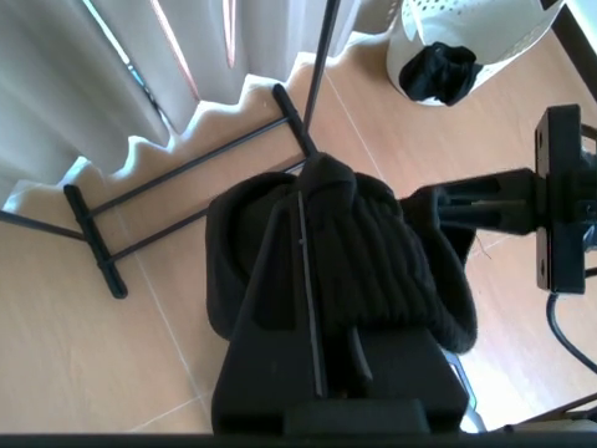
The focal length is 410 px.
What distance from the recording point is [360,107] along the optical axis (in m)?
1.442

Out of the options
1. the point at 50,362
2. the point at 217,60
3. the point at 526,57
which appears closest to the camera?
the point at 217,60

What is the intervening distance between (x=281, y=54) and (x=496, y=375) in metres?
1.206

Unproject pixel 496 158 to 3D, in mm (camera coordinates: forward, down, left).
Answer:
(1444, -227, -685)

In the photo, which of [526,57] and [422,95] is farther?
[526,57]

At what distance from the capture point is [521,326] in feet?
4.447

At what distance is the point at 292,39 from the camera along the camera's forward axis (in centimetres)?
115.3

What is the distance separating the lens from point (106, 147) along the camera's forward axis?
3.957 ft

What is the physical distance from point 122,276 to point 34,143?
0.468m

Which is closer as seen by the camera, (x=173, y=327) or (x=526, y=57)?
(x=173, y=327)

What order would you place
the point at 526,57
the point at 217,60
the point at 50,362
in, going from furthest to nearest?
the point at 526,57, the point at 50,362, the point at 217,60

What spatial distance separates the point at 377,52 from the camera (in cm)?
148.2

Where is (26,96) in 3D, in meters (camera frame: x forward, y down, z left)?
(0.831, -0.267, 0.570)

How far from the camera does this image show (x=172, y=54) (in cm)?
101.6

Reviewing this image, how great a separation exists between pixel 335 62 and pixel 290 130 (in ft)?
0.989

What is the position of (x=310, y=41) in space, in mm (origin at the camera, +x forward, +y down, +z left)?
(1342, -597, -36)

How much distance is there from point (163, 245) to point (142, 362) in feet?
1.213

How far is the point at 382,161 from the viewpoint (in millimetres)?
1414

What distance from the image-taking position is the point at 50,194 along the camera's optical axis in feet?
4.383

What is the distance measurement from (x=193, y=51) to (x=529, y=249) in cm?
122.2

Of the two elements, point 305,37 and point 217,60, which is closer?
point 217,60

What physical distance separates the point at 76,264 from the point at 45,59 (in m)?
0.691

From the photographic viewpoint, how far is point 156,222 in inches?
52.56
